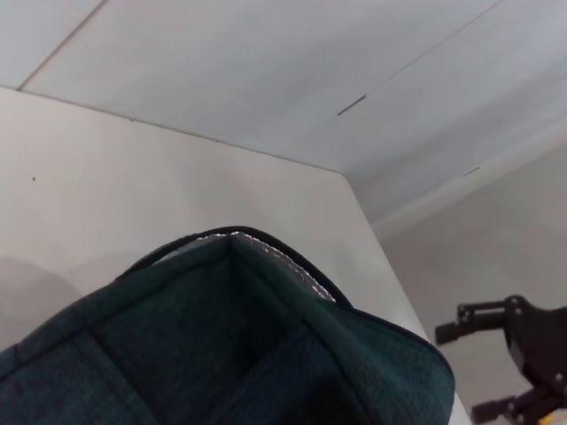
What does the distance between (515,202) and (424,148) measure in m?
0.752

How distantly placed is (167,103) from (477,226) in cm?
136.5

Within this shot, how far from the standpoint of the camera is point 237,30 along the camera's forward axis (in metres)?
0.450

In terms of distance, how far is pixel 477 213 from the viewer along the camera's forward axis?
5.456 ft

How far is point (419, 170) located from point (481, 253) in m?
0.657

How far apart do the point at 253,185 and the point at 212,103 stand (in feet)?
0.462

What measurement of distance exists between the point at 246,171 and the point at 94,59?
0.269 m

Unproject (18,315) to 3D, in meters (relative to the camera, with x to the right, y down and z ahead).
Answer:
(-0.157, 0.061, 0.329)

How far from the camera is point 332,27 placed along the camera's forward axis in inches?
19.84

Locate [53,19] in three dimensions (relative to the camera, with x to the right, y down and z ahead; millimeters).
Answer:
(-149, -131, 363)

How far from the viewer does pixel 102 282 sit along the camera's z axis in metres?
0.394

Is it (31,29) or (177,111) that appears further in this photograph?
(177,111)

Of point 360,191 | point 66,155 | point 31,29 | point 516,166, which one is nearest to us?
point 31,29

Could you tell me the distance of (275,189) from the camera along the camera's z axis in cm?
69.7

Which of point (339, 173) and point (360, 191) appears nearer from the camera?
point (339, 173)

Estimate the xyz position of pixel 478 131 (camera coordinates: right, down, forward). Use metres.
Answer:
(0.387, -0.162, 1.048)

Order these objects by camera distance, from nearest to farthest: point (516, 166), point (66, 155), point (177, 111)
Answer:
point (66, 155), point (177, 111), point (516, 166)

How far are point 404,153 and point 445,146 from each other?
0.115 metres

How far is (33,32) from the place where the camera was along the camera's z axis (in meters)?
0.367

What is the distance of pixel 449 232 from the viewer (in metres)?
1.704

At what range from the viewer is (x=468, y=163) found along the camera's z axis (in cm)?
127.0

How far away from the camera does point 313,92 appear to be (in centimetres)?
60.9

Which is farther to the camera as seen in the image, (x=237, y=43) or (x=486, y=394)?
(x=486, y=394)
